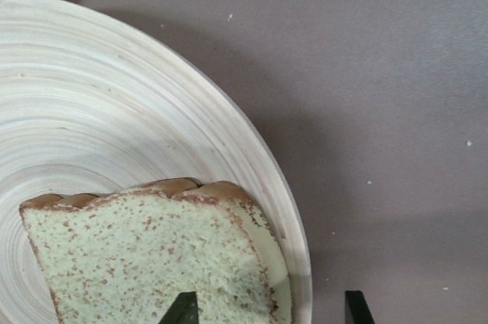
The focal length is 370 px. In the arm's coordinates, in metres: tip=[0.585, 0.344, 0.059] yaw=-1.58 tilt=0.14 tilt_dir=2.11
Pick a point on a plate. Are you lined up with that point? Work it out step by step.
Plate: pixel (100, 111)
Going straight down, the gripper lands at: (273, 298)
Gap right in the image ≈ -0.098 m
Gap up in the image ≈ 0.087 m
Image right, in the arm's axes = (cos(yaw), sin(yaw)) = (cos(-1.58), sin(-1.58)) = (-0.009, -1.000)
Image up, in the arm's axes = (-sin(yaw), cos(yaw)) = (1.000, -0.009)
Move = gap right × image right + gap up × image up = -0.098 × (-0.009, -1.000) + 0.087 × (1.000, -0.009) = (0.088, 0.097) m
Target = tip + move = (0.585, 0.344) + (0.088, 0.097) = (0.673, 0.441) m
Length of the move = √(0.088² + 0.097²) = 0.131 m
Lined up (within 0.02 m)? 0.131 ≥ 0.02, so no
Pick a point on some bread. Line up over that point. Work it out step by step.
Bread: pixel (117, 254)
Going straight down, the gripper lands at: (273, 298)
Gap right in the image ≈ -0.078 m
Gap up in the image ≈ 0.017 m
Image right, in the arm's axes = (cos(yaw), sin(yaw)) = (cos(-1.58), sin(-1.58)) = (-0.009, -1.000)
Image up, in the arm's axes = (-sin(yaw), cos(yaw)) = (1.000, -0.009)
Move = gap right × image right + gap up × image up = -0.078 × (-0.009, -1.000) + 0.017 × (1.000, -0.009) = (0.018, 0.078) m
Target = tip + move = (0.585, 0.344) + (0.018, 0.078) = (0.603, 0.422) m
Length of the move = √(0.018² + 0.078²) = 0.080 m
Lined up before moving (within 0.02 m)? 0.080 ≥ 0.02, so no
